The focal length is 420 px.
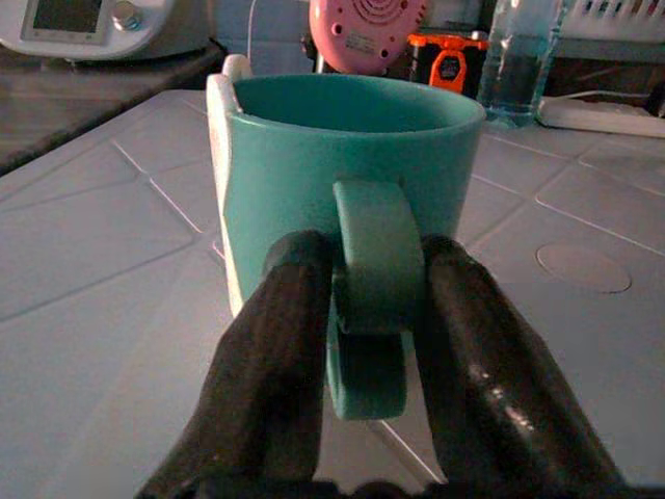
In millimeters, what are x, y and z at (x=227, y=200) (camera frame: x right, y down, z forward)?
(-31, -13, 125)

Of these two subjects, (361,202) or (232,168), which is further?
(232,168)

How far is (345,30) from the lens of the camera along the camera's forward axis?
18.02 inches

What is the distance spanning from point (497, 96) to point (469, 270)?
443mm

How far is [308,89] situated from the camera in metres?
0.173

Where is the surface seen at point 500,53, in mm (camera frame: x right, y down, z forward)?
(175, -199, 439)

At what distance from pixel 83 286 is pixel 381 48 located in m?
0.409

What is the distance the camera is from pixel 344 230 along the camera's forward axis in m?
0.085

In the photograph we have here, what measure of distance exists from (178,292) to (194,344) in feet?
0.118

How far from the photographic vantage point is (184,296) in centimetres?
18.5

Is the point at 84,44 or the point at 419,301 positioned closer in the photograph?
the point at 419,301

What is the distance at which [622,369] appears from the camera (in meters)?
0.162

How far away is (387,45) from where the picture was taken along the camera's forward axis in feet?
1.561

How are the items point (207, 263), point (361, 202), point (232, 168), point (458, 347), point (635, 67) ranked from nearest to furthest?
point (458, 347) → point (361, 202) → point (232, 168) → point (207, 263) → point (635, 67)

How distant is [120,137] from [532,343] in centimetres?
39.2

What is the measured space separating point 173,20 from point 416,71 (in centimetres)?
37.7

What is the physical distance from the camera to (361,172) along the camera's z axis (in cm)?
9.5

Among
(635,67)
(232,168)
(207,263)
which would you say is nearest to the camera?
(232,168)

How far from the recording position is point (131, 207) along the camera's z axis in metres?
0.257

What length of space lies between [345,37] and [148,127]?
0.228 metres

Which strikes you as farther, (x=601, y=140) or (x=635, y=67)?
(x=635, y=67)

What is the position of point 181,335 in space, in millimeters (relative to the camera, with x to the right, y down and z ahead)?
(-59, 35, 164)

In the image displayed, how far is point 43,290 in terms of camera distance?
0.184m
